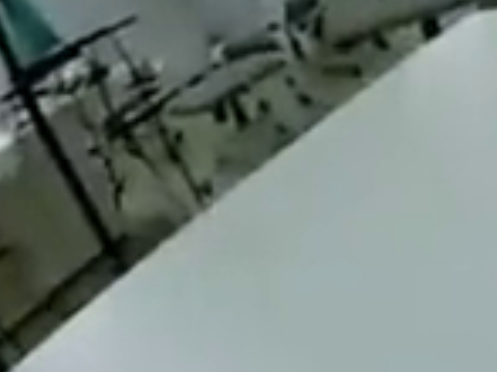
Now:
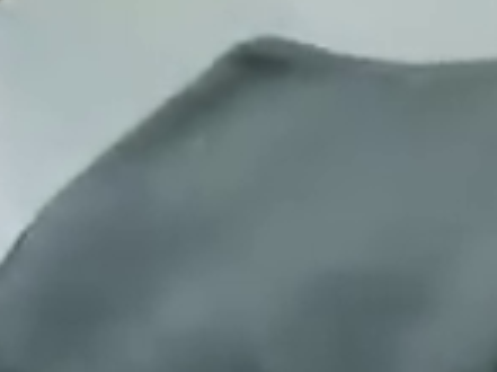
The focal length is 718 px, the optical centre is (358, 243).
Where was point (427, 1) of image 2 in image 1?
out of view
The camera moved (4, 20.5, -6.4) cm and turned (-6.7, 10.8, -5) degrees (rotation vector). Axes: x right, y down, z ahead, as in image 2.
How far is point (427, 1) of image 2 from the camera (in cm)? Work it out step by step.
In image 1: out of view, so can't triangulate
Estimated depth ≈ 35.4 cm
